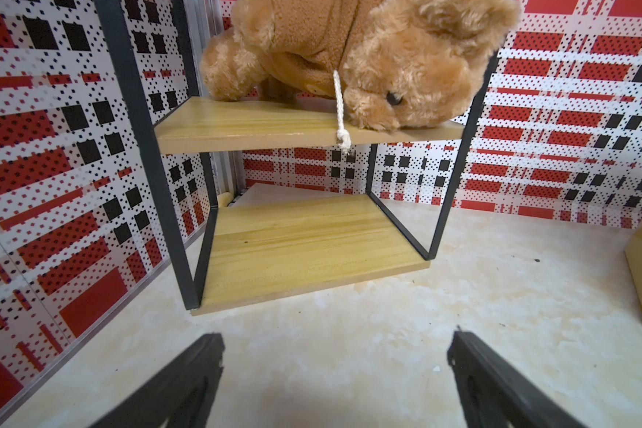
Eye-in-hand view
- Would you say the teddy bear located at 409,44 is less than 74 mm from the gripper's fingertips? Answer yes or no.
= no
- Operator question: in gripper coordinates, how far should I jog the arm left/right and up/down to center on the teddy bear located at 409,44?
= right: 52 mm, up: 104 mm
